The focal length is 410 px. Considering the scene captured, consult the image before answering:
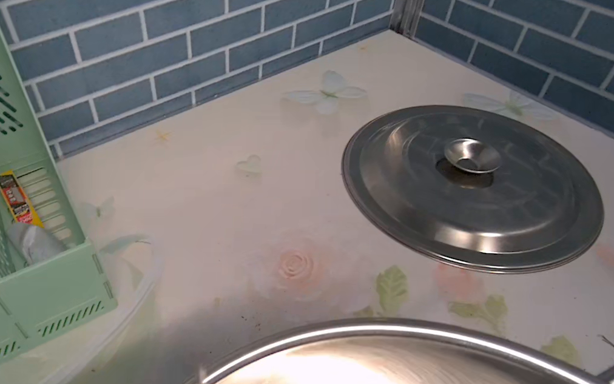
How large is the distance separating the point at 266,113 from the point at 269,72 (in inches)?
4.59

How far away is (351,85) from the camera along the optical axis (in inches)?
25.83

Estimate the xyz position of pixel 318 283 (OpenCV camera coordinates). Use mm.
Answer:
(7, 86, 405)

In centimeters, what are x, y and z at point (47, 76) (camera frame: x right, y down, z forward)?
(-31.2, -13.2, 45.2)

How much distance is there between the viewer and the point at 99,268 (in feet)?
1.035

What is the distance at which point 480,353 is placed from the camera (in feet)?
0.596

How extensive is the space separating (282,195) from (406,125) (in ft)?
0.623

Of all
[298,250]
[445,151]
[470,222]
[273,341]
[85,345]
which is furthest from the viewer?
[445,151]

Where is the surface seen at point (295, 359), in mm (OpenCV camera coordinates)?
(-6, 69, 176)

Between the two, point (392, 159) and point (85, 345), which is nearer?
point (85, 345)

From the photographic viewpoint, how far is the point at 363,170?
0.517 metres

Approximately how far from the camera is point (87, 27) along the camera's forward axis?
46.0 cm

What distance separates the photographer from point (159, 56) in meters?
0.542

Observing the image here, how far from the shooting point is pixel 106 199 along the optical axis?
1.464ft

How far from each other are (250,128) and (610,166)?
1.360ft

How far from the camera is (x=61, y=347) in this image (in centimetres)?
31.4

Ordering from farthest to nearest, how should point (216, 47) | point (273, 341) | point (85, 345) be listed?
1. point (216, 47)
2. point (85, 345)
3. point (273, 341)

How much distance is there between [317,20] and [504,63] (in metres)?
0.287

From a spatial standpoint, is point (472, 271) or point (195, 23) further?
point (195, 23)

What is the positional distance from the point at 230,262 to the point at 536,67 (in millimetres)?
539

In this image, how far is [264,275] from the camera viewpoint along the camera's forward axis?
1.319 feet

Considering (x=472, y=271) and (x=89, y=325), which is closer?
(x=89, y=325)

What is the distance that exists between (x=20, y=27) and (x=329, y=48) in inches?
18.93
